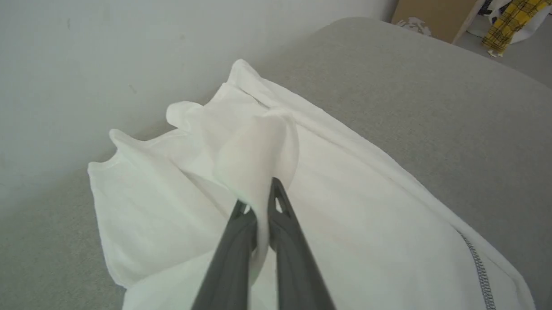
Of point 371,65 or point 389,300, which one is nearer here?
point 389,300

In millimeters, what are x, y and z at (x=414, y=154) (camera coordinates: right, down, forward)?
(167, -1, 270)

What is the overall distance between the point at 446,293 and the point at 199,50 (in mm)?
529

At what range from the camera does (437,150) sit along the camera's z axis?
0.275 m

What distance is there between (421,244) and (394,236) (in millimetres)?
25

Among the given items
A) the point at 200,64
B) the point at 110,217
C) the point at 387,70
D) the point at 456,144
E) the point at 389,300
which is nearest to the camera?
the point at 389,300

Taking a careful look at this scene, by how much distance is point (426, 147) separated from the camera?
276 mm

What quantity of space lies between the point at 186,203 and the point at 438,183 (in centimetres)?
27.7

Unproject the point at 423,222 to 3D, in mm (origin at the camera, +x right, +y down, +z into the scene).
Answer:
(144, 66, 217)

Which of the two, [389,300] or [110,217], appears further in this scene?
[110,217]

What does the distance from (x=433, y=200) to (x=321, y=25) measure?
65.0cm

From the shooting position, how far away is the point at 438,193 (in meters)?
0.244

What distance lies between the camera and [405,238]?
0.209 meters

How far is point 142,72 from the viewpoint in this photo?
1.315ft

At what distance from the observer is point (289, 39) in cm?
62.8

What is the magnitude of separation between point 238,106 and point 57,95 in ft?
0.961

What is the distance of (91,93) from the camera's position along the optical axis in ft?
1.188

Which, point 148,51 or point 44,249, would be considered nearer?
point 44,249

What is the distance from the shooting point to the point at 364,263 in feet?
0.643

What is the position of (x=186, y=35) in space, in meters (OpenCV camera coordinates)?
(-0.175, -0.233, 0.420)

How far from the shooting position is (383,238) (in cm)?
20.9

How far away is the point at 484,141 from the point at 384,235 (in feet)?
0.691

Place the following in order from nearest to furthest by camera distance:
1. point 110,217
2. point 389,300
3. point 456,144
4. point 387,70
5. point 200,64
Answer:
point 389,300 → point 110,217 → point 456,144 → point 387,70 → point 200,64
